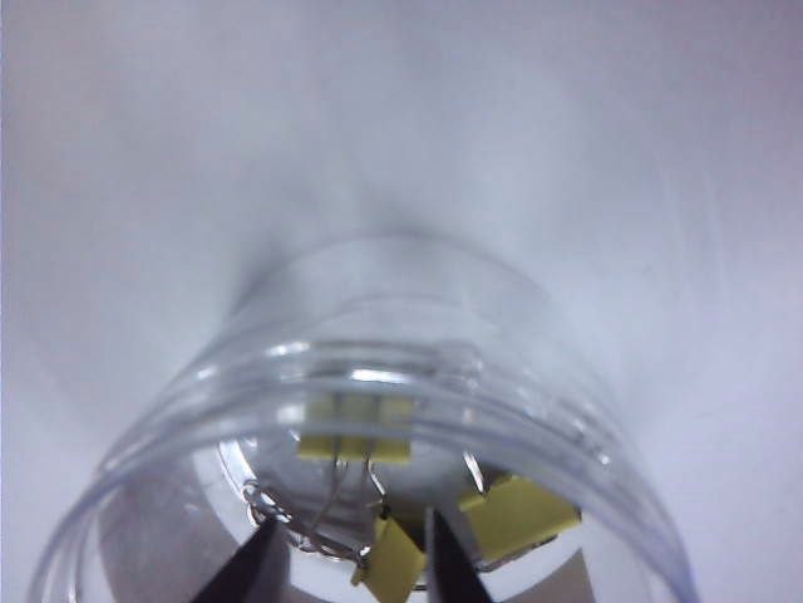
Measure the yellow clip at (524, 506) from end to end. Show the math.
Real span ≈ 2.2 cm
Edges: (473, 531), (554, 493)
Apparent span = sqrt((554 - 473)^2 + (531 - 493)^2) = 89 px
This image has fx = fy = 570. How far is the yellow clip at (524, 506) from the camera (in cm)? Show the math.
Depth = focal length * real span / apparent span = 570 * 2.2 / 89 = 14.1 cm
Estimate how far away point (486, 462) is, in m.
0.14
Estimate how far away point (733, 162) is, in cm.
11.1
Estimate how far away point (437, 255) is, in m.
0.12
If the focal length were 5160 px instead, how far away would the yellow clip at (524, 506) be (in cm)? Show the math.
Depth = focal length * real span / apparent span = 5160 * 2.2 / 89 = 127.6 cm
